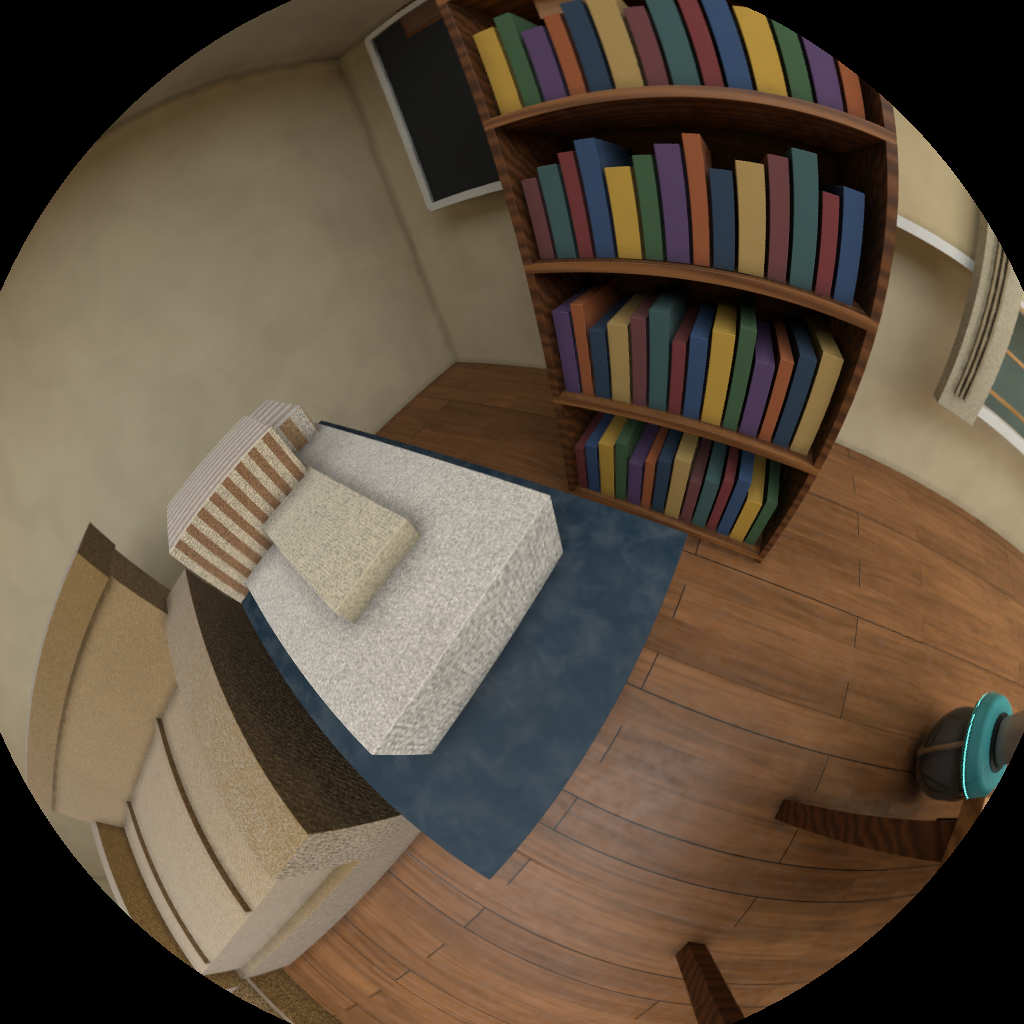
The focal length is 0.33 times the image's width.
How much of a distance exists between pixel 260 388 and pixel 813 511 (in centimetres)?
271.2

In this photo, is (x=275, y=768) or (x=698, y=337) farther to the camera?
(x=698, y=337)

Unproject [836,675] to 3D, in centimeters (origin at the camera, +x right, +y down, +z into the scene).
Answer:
(110.2, 55.5, 65.7)

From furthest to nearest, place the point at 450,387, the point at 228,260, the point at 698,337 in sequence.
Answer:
the point at 450,387, the point at 228,260, the point at 698,337

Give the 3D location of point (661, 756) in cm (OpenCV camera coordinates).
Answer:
(43.8, 71.6, 73.3)

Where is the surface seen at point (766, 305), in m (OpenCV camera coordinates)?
(0.730, -0.593, 0.637)

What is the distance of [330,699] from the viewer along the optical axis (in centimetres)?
30.2

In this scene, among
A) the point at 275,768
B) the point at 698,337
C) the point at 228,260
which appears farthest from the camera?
the point at 228,260

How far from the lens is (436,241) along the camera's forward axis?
5.247ft

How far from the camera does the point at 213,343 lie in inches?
40.23

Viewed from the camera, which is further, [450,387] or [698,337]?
[450,387]

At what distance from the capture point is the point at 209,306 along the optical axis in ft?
3.01

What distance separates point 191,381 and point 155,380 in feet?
0.67

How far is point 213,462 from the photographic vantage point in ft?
1.48

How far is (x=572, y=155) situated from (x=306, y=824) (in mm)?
1293

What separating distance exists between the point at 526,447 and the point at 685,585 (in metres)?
0.98

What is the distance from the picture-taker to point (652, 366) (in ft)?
2.47

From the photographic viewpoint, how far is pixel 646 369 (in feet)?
2.54

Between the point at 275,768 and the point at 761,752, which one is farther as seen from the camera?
the point at 761,752

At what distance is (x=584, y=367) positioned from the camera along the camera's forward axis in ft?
2.89

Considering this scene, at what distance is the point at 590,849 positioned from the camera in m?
0.60

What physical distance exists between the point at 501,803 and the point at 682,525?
1085 millimetres

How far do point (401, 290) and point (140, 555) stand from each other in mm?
2230
